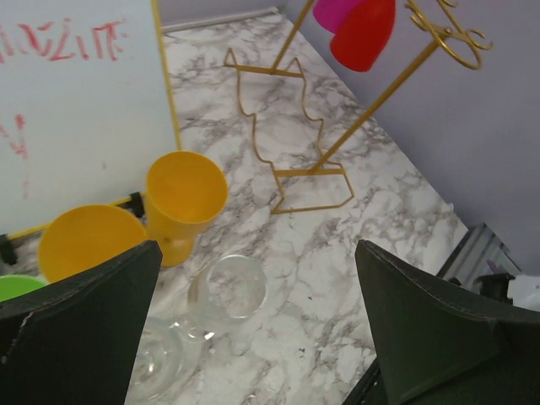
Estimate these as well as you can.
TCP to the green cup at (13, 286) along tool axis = 3.4 centimetres.
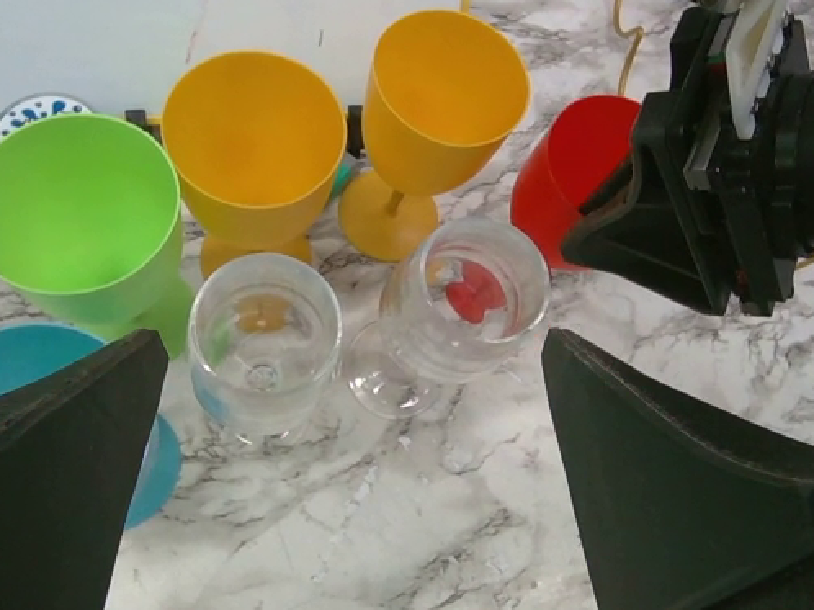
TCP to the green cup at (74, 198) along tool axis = 14.4 centimetres.
